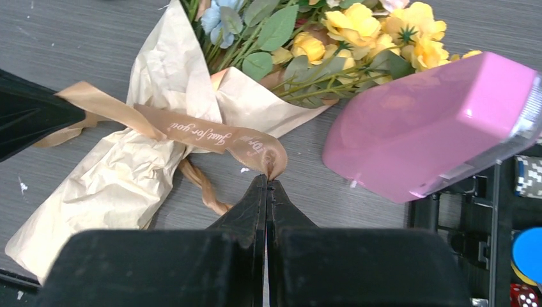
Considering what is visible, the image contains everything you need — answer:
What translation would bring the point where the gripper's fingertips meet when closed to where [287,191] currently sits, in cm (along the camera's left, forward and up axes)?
(-2.0, 17.5, -2.6)

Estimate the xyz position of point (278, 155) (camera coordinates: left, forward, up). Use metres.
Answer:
(-0.003, 0.148, 0.000)

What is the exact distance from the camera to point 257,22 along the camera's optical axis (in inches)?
11.09

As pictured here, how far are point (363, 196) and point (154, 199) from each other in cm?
23.2

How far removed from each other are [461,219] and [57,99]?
1.341ft

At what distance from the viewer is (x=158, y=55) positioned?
0.273 m

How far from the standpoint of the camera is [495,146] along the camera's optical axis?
0.138 metres

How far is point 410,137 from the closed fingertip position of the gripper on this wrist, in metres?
0.093

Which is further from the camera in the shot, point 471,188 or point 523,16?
point 523,16

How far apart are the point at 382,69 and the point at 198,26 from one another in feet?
0.659

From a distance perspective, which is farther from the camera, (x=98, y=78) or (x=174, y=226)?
(x=98, y=78)

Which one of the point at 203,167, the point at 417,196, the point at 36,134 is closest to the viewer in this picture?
the point at 36,134

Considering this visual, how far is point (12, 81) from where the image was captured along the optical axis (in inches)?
7.64

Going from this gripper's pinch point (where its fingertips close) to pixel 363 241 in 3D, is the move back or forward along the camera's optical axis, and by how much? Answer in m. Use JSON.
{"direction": "back", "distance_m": 0.115}

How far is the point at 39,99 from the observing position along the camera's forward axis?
8.01 inches

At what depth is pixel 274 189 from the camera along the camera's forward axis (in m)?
0.125

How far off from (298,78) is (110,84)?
0.794ft

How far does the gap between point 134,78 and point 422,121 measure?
0.896 feet

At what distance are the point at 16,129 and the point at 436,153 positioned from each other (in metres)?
0.292

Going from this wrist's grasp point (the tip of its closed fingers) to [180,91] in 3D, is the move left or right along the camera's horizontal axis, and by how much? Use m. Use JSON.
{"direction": "left", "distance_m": 0.085}

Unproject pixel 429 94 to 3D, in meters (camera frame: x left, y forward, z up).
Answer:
(-0.093, 0.163, 0.036)

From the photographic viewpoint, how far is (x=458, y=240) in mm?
289

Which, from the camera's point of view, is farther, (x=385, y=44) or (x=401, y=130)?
(x=385, y=44)

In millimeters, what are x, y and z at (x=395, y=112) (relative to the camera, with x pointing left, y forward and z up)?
(-86, 193, 30)

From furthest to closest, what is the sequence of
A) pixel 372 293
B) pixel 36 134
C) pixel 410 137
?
pixel 36 134 → pixel 410 137 → pixel 372 293

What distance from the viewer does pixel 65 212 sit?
0.261 meters

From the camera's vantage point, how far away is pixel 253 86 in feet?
0.852
